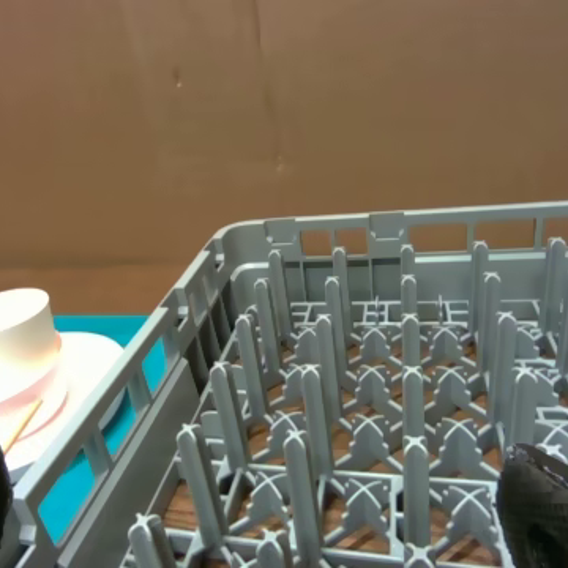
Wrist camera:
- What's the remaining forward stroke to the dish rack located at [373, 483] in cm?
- The dish rack is 14.4 centimeters ahead.
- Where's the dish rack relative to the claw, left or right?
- That's right.
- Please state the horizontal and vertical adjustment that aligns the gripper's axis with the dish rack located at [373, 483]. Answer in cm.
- Go 6.8 centimeters right and 15.2 centimeters down.
